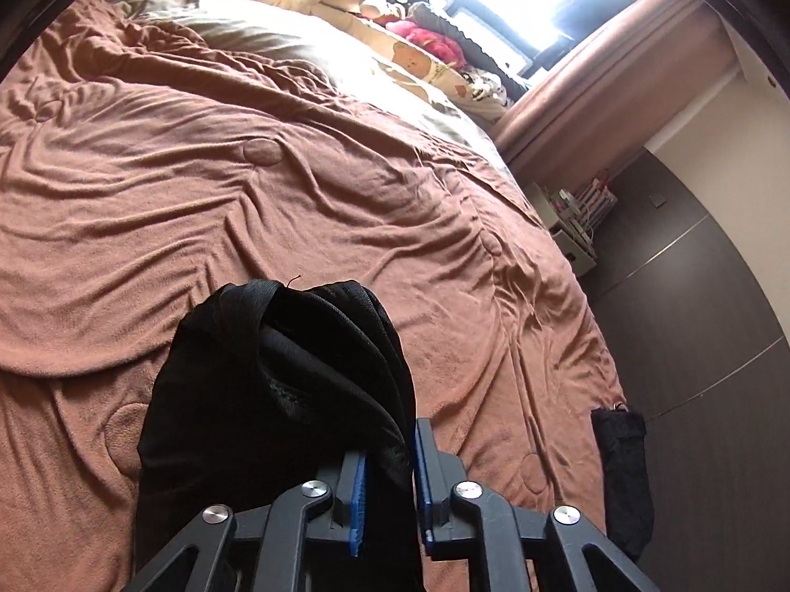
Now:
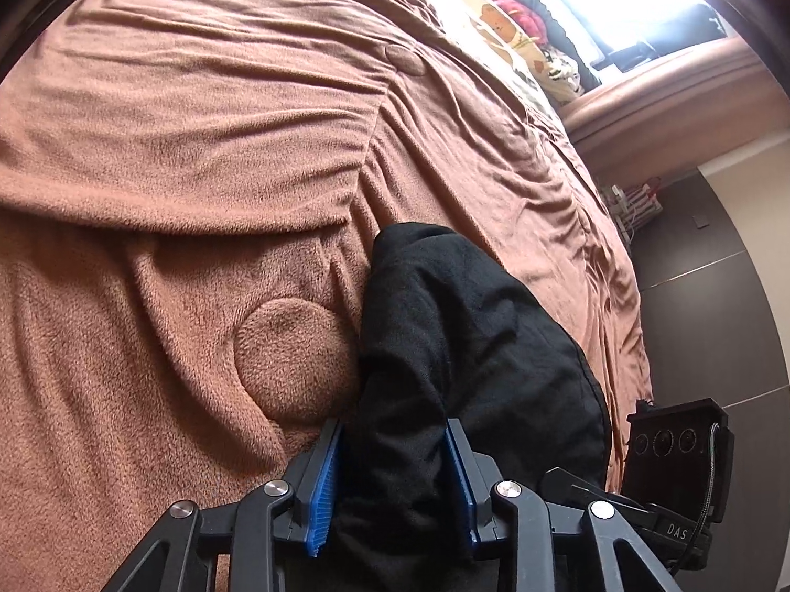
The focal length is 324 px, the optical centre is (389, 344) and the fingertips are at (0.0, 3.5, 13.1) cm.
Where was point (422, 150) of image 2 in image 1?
[253, 249]
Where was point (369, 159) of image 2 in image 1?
[199, 279]
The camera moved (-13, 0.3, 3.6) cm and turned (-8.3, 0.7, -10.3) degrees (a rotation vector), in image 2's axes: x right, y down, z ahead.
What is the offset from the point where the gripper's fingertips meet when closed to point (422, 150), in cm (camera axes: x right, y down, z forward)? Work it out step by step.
Same point in image 1: (253, 249)
Lens distortion: too large to triangulate
Depth ≈ 20.7 cm
Right of the camera ≈ 2.5 cm
Down from the camera ≈ -14.3 cm
From the fingertips = (right, down, depth) - fingertips = (2.5, -14.3, 20.7) - (0.0, 3.5, 13.1) = (2.5, -17.8, 7.6) cm
Would the fingertips close on that exact spot? no
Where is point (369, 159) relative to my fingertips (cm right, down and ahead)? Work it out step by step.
Same point in image 1: (199, 279)
Lens distortion: too large to triangulate
Depth ≈ 17.6 cm
Right of the camera ≈ -1.2 cm
Down from the camera ≈ -11.4 cm
From the fingertips = (right, down, depth) - fingertips = (-1.2, -11.4, 17.6) - (0.0, 3.5, 13.1) = (-1.2, -14.9, 4.5) cm
Would the fingertips close on that exact spot? no
